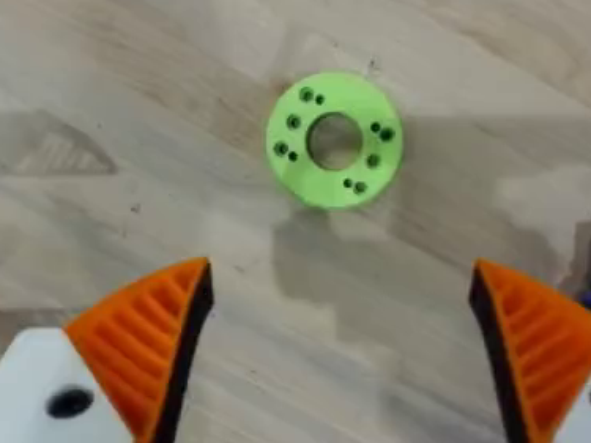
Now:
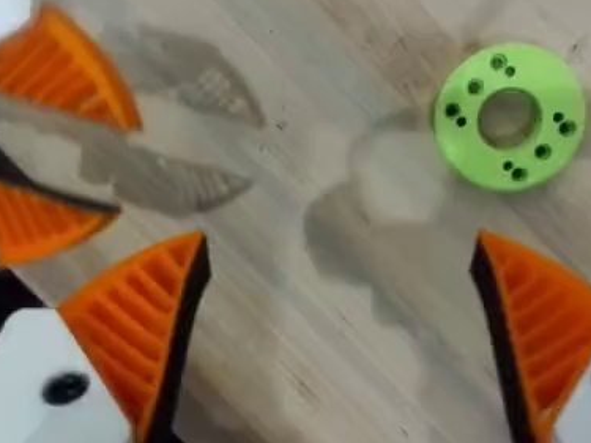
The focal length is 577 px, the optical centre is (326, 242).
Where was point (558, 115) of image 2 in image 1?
[375, 125]
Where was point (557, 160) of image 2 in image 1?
[388, 165]
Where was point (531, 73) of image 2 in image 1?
[340, 95]
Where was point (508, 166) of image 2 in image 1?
[348, 183]
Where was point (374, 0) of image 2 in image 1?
[184, 72]
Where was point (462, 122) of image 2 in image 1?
[294, 155]
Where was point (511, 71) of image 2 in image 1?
[321, 99]
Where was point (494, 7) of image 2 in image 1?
[290, 48]
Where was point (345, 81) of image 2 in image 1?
[182, 151]
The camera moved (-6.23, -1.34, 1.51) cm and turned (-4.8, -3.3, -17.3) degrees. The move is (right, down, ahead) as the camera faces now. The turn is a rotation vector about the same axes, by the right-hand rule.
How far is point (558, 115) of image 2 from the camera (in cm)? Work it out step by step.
Same point in image 1: (375, 125)
Lens distortion: small
With the camera's turn undone = (375, 125) rotated by (4.8, 3.3, 17.3) degrees = (450, 99)
Parallax in x = 450 - 558 = -108 px
Pixels from centre = 450 - 326 = 124 px
Depth = (focal length * move right - pixels from centre * move ahead) / parallax = (577 * (-6.23) - 124 * 1.51) / (-108) = (-3594.71 - 187.24) / (-108) = -3781.95 / (-108) = 35.0 cm
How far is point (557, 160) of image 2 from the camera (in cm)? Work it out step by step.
Same point in image 1: (388, 165)
Lens distortion: small
With the camera's turn undone = (388, 165) rotated by (4.8, 3.3, 17.3) degrees = (450, 143)
Parallax in x = 450 - 557 = -107 px
Pixels from centre = 450 - 326 = 124 px
Depth = (focal length * move right - pixels from centre * move ahead) / parallax = (577 * (-6.23) - 124 * 1.51) / (-107) = (-3594.71 - 187.24) / (-107) = -3781.95 / (-107) = 35.3 cm
